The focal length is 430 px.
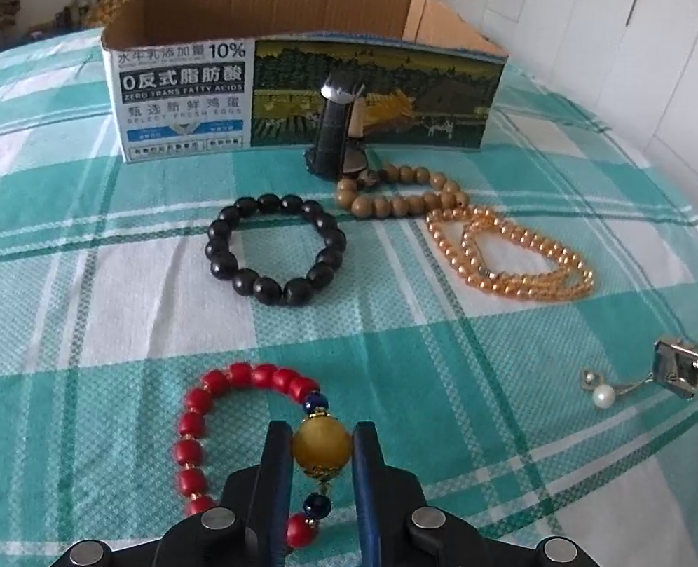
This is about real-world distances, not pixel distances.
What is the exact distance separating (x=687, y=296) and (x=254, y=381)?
32.7cm

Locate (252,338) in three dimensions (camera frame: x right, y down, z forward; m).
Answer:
(-0.040, 0.023, 0.176)

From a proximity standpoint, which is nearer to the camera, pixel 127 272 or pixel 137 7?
pixel 127 272

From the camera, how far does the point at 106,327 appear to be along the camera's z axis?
16.6 centimetres

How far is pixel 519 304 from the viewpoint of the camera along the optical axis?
22.0 centimetres

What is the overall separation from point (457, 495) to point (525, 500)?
0.03 metres

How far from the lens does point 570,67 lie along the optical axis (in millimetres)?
1993

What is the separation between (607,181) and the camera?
14.61 inches

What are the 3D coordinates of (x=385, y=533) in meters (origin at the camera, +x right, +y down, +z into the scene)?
(0.008, 0.048, 0.074)

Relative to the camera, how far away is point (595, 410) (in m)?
0.18

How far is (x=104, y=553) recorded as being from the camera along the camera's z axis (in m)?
0.06

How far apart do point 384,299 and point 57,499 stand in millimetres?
164

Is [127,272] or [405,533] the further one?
[127,272]

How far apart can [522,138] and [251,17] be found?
294 millimetres

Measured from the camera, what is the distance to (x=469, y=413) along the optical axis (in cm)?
16.8

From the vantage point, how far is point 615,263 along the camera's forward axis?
271mm

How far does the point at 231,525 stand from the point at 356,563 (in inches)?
2.79

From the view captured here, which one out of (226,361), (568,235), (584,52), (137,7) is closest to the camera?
(226,361)

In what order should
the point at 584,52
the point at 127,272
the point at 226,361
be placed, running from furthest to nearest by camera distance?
the point at 584,52 > the point at 127,272 > the point at 226,361

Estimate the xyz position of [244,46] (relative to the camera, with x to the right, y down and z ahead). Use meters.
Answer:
(-0.059, -0.142, 0.225)

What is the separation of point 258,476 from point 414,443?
0.08 m

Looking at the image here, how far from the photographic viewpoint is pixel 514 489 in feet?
0.48

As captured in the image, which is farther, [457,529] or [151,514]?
[151,514]
